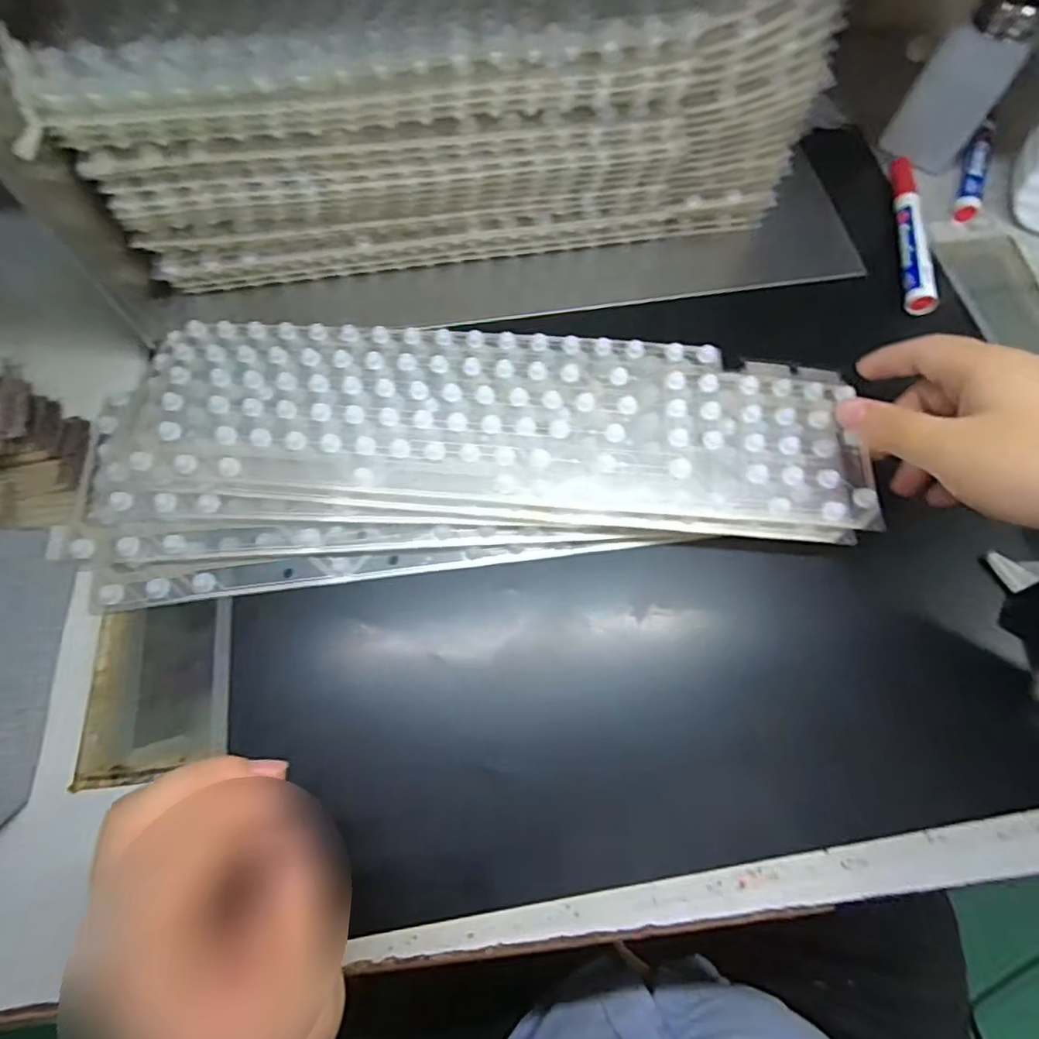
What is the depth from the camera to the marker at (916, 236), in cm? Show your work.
Opposite edges: (905, 158), (922, 316)
True size parallel to the image plane: about 11.1 cm
Size in pixels = sqrt((922 - 905)^2 + (316 - 158)^2) = 159 px
Focal length: about 580 px
Distance = focal length * true size / size in pixels = 580 * 11.1 / 159 = 40.5 cm
